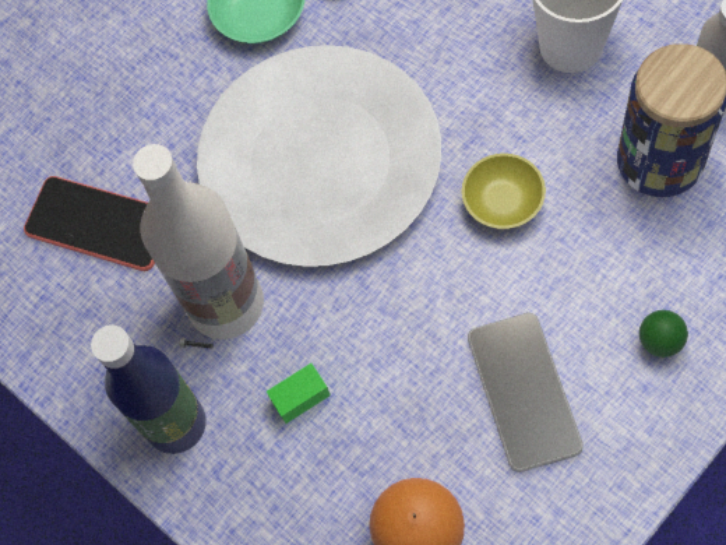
Please tell me the depth of the bowl at pixel x=256, y=0 as seen from the camera. In cm, please. No need to be exact.
138 centimetres
The bottle at pixel x=148, y=391 and pixel x=136, y=271: distance (cm)? No need to be exact.
24 centimetres
Need depth of pixel x=204, y=136 from the camera. In cm, please. No need to be exact.
131 centimetres
Could you estimate how far pixel x=136, y=271 is from the camera (cm)? No need to be exact.
128 centimetres
